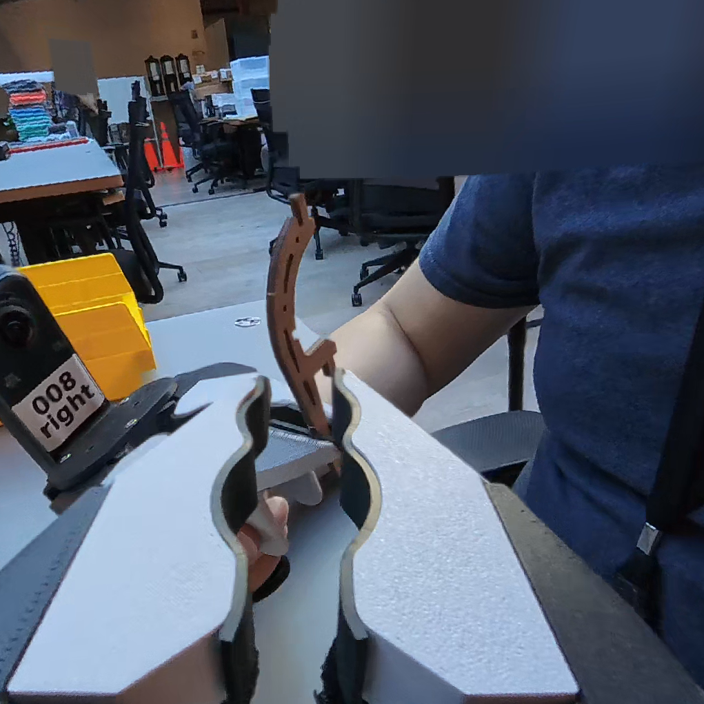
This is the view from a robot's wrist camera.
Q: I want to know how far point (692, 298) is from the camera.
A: approx. 0.273 m
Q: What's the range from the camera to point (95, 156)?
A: approx. 2.390 m
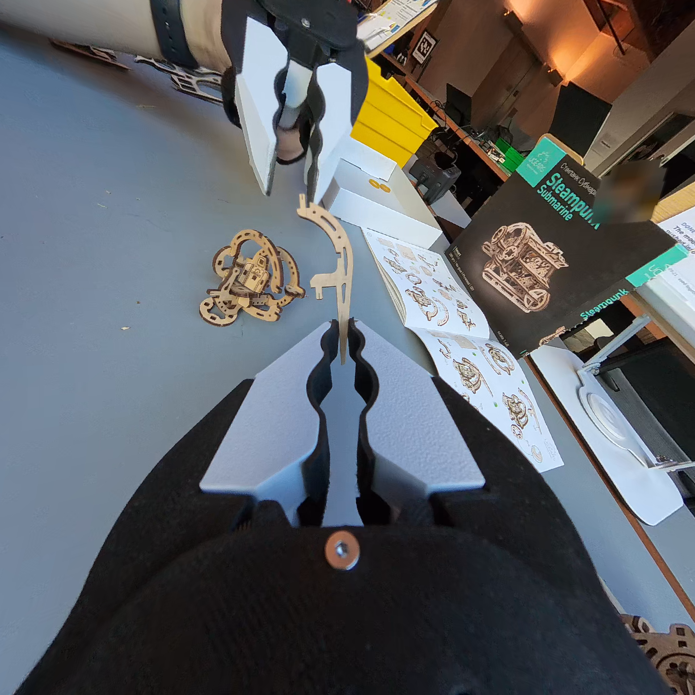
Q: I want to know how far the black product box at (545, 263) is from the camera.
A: approx. 0.327 m
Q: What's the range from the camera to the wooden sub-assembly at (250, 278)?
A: approx. 0.172 m
